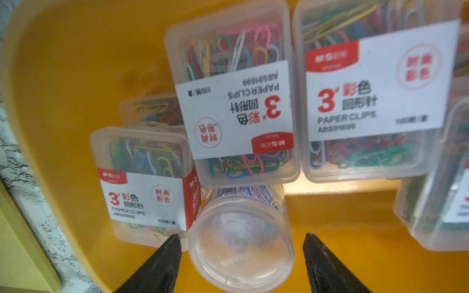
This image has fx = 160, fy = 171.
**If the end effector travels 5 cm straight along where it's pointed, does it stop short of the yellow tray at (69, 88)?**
Nope.

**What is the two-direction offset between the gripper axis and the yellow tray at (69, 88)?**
Left by 8.5 cm, then up by 7.6 cm.

